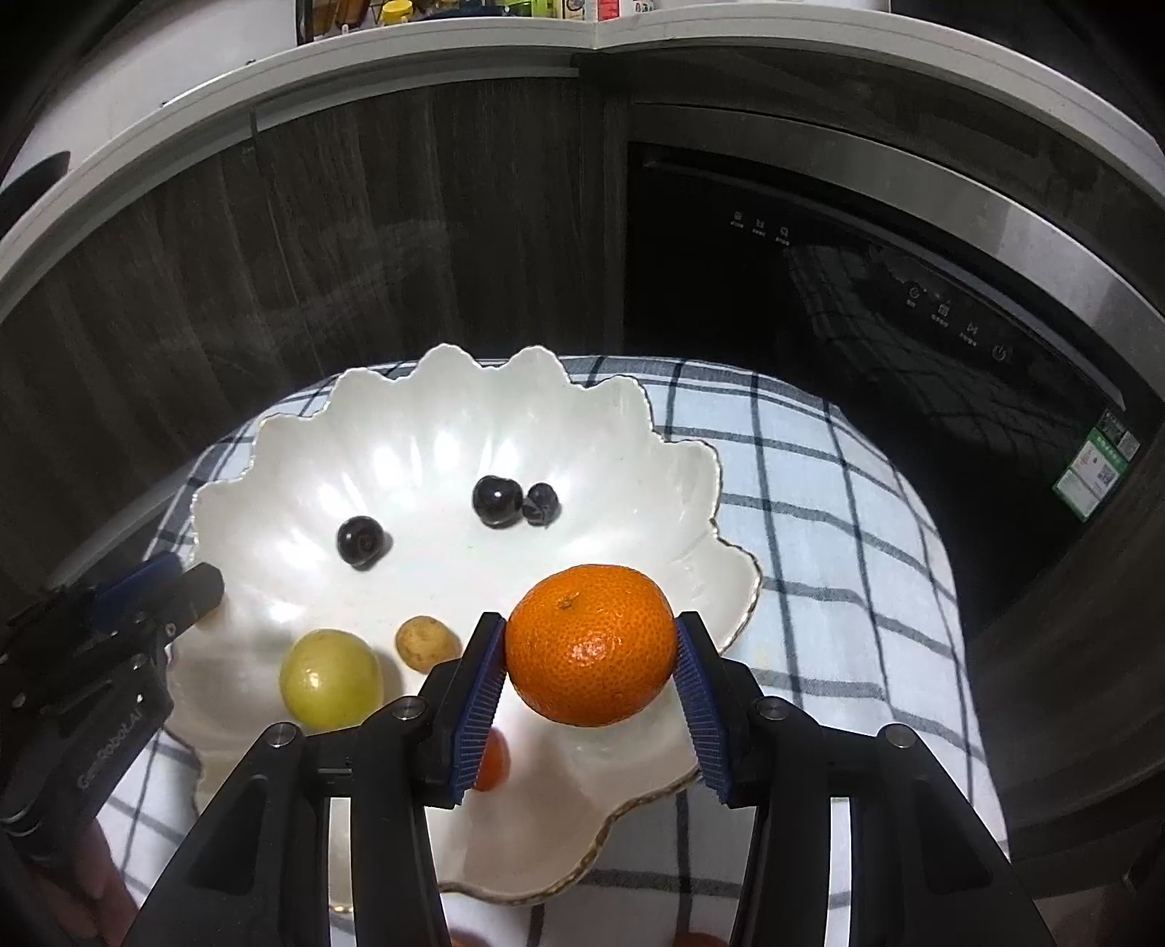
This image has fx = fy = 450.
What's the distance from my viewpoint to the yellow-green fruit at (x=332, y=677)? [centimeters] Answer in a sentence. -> The range from the camera to the yellow-green fruit at (x=332, y=677) is 14.6 centimeters.
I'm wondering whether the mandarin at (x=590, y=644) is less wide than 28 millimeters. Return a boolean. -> false
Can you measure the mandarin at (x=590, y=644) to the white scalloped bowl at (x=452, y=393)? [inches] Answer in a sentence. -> As the crow flies, the mandarin at (x=590, y=644) to the white scalloped bowl at (x=452, y=393) is 8.3 inches.
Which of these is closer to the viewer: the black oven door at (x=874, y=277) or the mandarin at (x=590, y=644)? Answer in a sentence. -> Out of the black oven door at (x=874, y=277) and the mandarin at (x=590, y=644), closest to the camera is the mandarin.
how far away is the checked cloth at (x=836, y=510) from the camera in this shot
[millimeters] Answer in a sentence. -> Looking through the camera, the checked cloth at (x=836, y=510) is about 247 millimeters away.
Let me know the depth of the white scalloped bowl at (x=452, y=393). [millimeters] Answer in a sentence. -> Seen from the camera, the white scalloped bowl at (x=452, y=393) lies at a depth of 264 millimeters.
